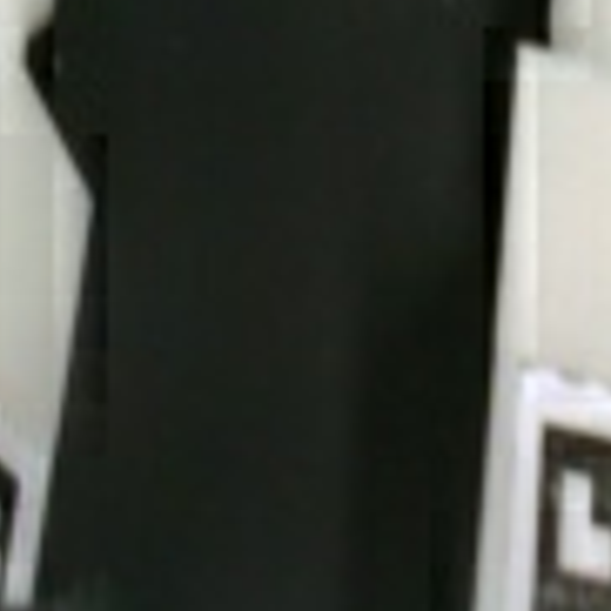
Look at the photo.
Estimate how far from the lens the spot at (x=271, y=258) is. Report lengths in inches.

5.4 inches

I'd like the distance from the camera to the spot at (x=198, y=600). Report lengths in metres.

0.130 metres

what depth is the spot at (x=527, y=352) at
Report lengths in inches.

3.9 inches

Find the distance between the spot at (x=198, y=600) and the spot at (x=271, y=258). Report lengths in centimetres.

2.5 centimetres

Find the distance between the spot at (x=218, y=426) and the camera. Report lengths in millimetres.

134 millimetres

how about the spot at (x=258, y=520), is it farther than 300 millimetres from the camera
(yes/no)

no

